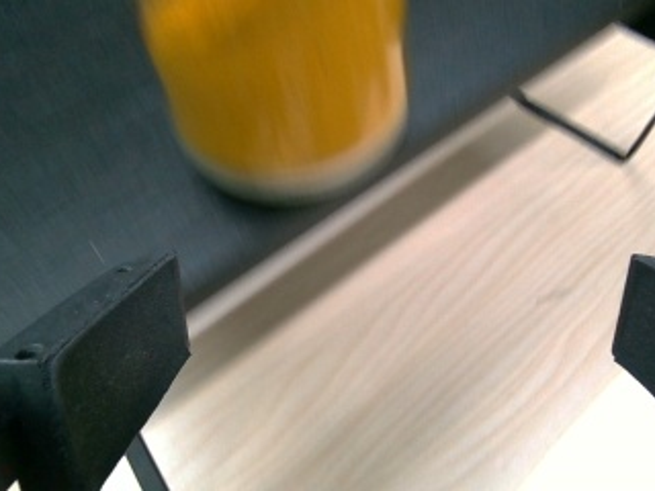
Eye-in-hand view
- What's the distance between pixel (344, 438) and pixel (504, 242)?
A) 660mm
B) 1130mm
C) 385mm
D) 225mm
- D)
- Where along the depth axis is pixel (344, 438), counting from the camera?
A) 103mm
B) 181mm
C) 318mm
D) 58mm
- C)
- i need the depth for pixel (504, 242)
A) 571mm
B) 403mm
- B)
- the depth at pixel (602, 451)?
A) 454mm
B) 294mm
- B)
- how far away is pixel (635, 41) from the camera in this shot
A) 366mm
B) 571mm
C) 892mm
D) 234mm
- B)
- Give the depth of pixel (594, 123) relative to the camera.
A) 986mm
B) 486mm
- B)
